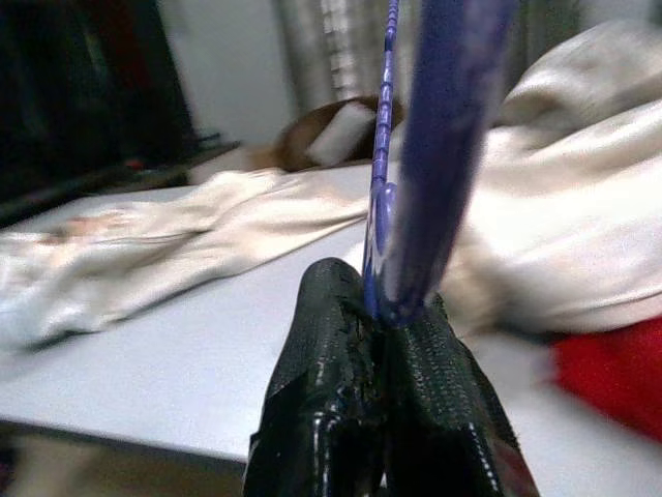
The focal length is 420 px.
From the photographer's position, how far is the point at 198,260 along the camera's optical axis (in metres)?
0.549

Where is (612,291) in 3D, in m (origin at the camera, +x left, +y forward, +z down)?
(-0.182, 0.270, 0.028)

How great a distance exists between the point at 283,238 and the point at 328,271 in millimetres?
509

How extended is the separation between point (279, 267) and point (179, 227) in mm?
174

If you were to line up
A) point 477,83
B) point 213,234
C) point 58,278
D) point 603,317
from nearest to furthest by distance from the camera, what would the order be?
1. point 477,83
2. point 603,317
3. point 58,278
4. point 213,234

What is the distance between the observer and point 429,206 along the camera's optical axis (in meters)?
0.066

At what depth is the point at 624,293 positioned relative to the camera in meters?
0.269

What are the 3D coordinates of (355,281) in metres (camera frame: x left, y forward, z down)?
(-0.005, 0.079, 0.006)

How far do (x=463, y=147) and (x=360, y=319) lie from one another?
3.1 cm

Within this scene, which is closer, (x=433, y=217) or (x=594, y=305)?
(x=433, y=217)

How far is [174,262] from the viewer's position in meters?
0.524

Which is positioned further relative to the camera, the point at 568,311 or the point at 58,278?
the point at 58,278

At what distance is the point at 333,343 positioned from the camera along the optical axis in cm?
6.3

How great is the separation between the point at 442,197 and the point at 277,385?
3.8 centimetres

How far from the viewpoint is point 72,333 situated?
19.49 inches

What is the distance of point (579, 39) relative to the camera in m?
0.373

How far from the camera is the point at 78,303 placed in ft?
1.409
